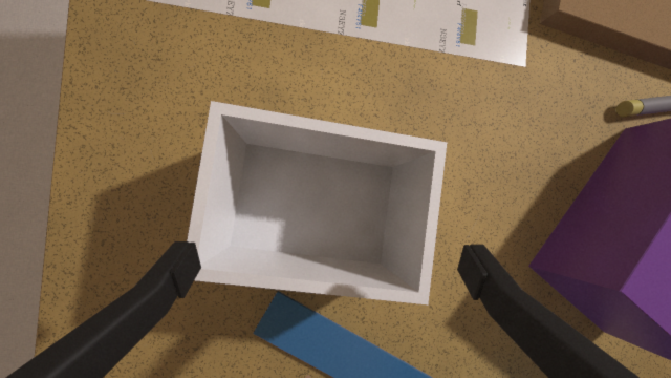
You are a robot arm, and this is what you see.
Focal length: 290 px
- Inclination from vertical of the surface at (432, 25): 90°
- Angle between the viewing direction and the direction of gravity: 8°
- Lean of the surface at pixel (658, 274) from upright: 90°
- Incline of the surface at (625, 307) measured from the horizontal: 90°
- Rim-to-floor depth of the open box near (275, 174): 6.5 cm
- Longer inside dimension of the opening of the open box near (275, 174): 10.2 cm
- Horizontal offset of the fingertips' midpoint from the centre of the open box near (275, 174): 1.8 cm
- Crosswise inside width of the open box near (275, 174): 6.8 cm
